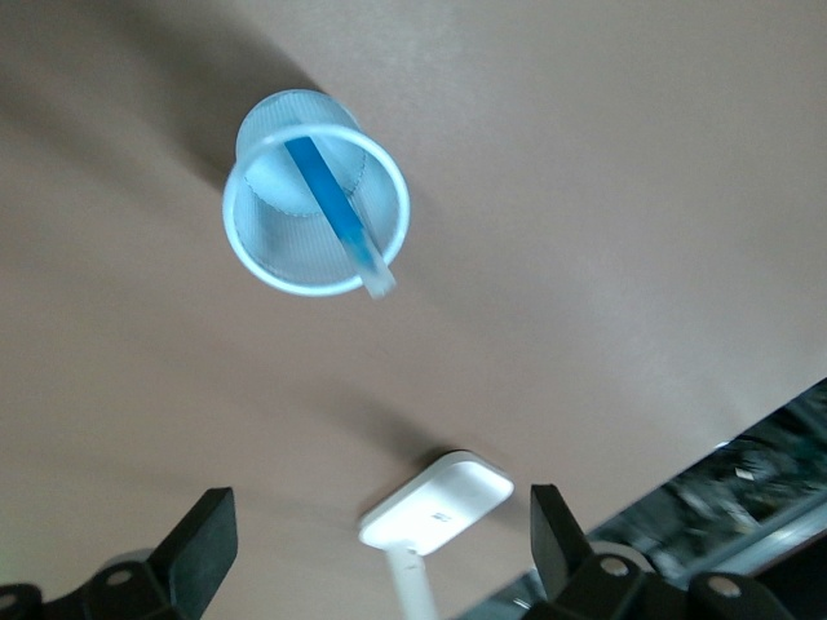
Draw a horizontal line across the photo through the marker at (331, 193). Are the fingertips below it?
Yes.
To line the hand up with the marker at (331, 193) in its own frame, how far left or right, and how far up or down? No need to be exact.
It's 3 cm to the left and 11 cm up in the gripper's frame.
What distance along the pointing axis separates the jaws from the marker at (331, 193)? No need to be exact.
12 cm ahead.
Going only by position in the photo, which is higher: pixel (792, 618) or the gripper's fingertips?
The gripper's fingertips are higher in the photo.
